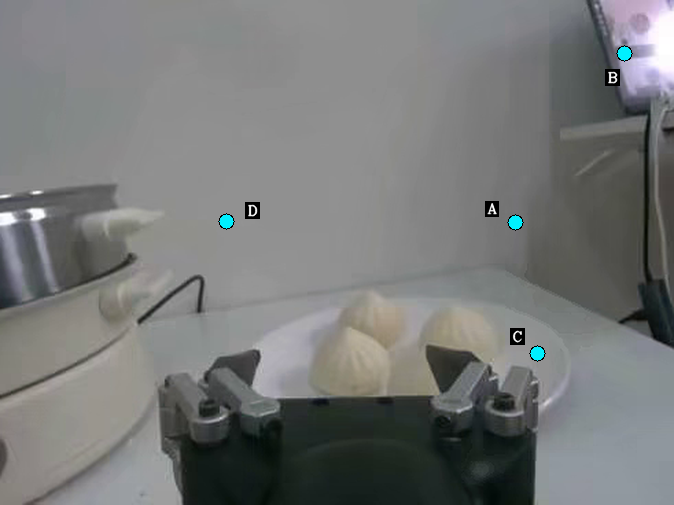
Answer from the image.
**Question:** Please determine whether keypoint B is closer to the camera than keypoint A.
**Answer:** yes

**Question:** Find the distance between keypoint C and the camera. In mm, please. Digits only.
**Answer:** 423

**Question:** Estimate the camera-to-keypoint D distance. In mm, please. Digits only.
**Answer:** 729

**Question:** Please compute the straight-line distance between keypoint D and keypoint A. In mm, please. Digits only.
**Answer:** 491

